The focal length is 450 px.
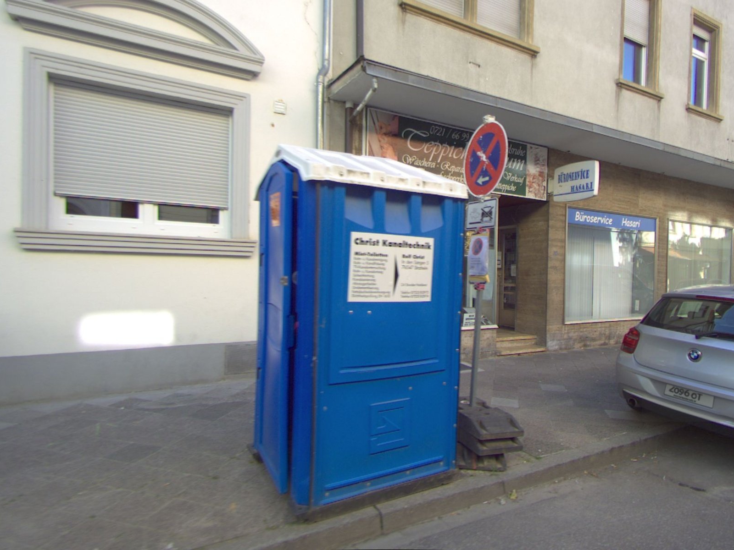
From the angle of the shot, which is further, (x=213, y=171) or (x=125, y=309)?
(x=213, y=171)

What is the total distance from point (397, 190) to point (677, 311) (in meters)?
3.22

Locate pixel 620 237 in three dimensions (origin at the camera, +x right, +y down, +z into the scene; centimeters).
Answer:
(562, -81, 972)

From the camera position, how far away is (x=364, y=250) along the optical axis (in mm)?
2716

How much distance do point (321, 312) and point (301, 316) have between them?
120 mm

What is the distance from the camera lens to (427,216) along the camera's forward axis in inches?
118

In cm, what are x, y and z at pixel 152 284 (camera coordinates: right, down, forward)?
(-237, 11, 513)

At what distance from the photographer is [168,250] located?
205 inches

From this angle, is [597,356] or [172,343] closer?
[172,343]

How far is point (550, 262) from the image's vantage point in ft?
26.2

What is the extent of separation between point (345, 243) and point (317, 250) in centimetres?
18

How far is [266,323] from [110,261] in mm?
2610

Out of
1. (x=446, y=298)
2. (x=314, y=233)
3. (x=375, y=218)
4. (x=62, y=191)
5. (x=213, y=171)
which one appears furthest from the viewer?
(x=213, y=171)

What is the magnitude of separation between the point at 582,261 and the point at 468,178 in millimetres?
6516

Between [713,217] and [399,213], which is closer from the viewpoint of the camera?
[399,213]

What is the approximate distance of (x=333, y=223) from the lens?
2648mm

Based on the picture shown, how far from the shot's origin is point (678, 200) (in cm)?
985

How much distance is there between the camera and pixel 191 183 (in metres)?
5.48

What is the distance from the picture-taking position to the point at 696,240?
35.1 feet

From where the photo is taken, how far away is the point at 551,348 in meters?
7.79

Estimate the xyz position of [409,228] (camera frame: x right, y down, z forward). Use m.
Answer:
(0.27, -0.28, 2.85)

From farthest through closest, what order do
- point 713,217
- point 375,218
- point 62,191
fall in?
1. point 713,217
2. point 62,191
3. point 375,218

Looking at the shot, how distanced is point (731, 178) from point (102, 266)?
12704mm
